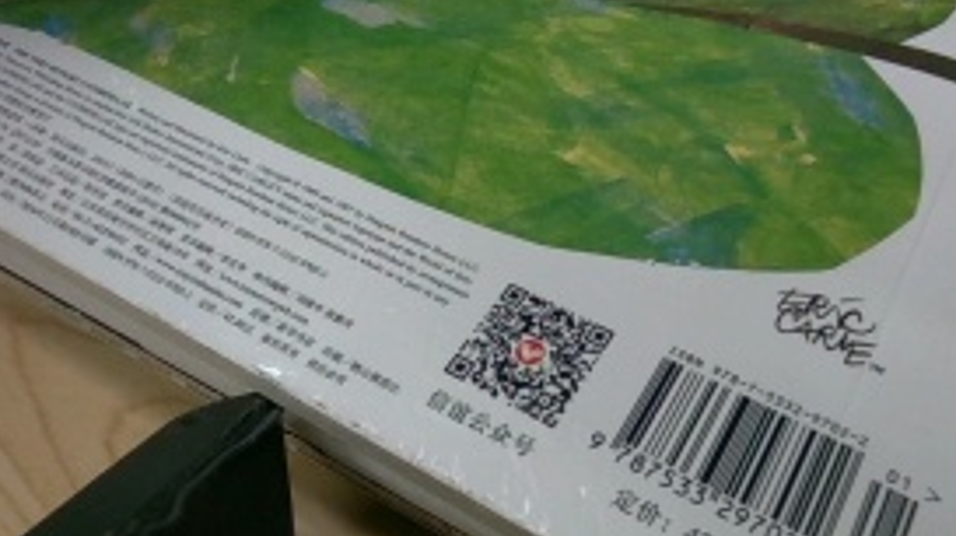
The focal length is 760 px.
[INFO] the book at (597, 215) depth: 9 cm
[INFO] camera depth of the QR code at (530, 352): 8 cm
